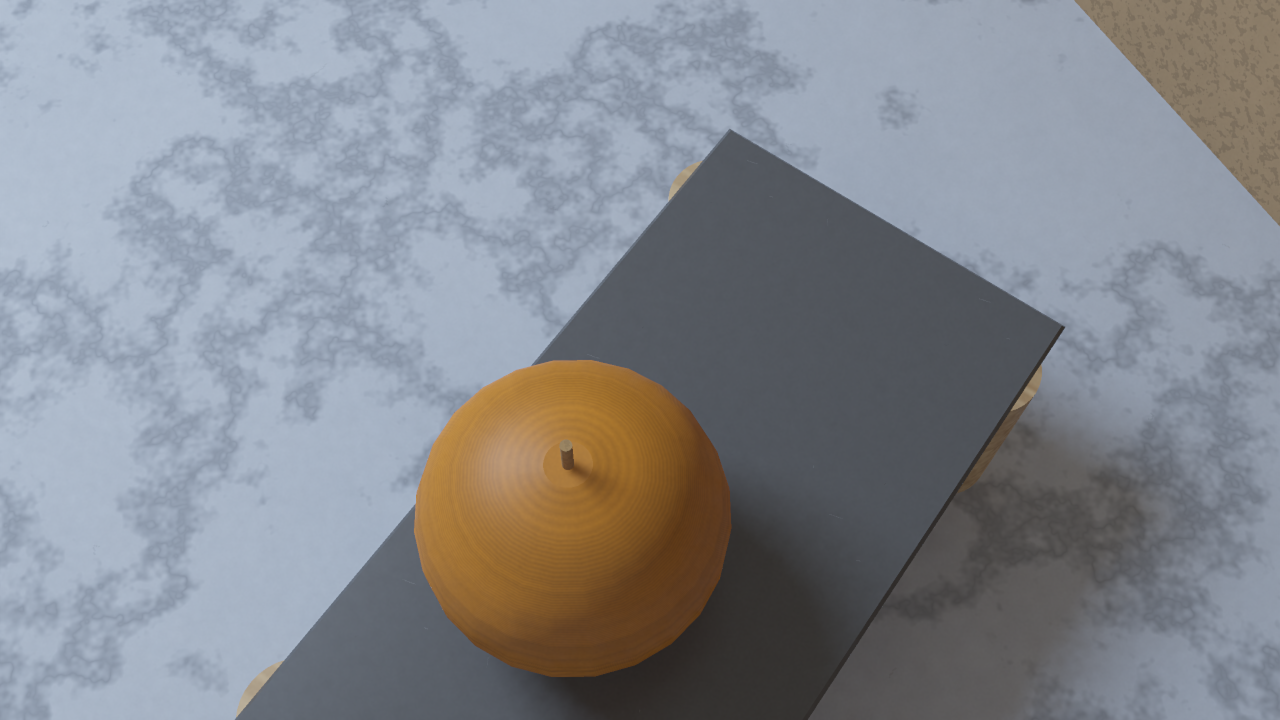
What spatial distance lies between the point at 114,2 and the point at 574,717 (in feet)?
1.05

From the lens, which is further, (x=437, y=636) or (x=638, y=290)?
(x=638, y=290)

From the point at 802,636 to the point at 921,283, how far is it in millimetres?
103

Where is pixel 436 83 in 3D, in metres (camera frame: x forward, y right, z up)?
(0.469, -0.070, 0.095)

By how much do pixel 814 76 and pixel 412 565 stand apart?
0.23 meters

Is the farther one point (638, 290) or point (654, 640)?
point (638, 290)

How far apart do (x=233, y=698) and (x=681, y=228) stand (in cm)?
18.0

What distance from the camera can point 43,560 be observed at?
15.54 inches

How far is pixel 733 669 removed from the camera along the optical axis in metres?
0.32

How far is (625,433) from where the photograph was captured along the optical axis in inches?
10.95

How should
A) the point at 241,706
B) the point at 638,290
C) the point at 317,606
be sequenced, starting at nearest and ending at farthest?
the point at 241,706 → the point at 638,290 → the point at 317,606

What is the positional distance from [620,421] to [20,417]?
0.750ft

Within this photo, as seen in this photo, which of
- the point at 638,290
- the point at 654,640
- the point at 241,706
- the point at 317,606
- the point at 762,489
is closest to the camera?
the point at 654,640

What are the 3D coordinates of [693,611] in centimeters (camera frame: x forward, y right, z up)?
(28.8, 1.1, -5.3)

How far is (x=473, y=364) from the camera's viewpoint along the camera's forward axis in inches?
16.65

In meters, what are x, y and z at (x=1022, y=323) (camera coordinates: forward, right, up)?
(0.360, 0.101, 0.010)

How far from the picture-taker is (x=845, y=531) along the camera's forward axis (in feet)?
1.10

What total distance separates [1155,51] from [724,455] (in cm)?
23.2

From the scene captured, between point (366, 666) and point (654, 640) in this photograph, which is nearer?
point (654, 640)

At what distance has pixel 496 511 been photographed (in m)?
0.27

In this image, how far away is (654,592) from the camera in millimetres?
275

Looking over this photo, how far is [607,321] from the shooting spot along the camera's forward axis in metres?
0.36

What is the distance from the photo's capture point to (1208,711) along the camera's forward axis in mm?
379
